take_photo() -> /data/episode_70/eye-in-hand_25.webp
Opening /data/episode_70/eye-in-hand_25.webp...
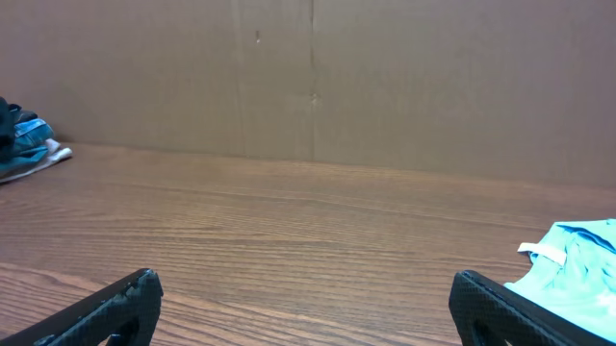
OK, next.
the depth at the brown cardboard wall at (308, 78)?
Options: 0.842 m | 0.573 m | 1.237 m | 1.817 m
0.573 m
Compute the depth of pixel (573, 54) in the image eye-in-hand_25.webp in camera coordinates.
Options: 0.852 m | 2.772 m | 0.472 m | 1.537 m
0.472 m
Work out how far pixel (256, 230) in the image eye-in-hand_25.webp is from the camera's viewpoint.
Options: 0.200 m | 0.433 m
0.433 m
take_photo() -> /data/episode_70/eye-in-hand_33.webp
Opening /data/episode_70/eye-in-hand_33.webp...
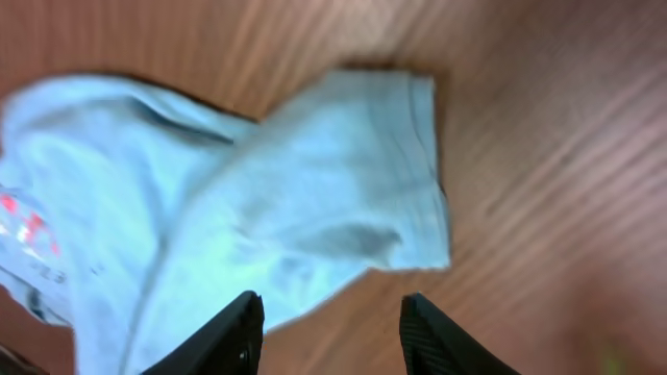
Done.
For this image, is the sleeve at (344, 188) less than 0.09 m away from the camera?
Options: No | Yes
No
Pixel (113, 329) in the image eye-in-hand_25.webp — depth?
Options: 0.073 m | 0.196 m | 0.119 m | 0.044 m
0.073 m
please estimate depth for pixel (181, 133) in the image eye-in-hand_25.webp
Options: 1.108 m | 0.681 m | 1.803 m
0.681 m
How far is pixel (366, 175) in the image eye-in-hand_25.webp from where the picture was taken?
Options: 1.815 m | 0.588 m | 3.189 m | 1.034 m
0.588 m
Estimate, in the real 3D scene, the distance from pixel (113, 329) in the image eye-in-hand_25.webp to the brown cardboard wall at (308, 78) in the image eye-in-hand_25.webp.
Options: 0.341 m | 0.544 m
0.544 m
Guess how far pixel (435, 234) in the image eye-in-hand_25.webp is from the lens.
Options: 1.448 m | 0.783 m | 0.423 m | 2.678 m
0.423 m
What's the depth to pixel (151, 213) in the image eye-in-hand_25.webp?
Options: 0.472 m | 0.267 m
0.472 m
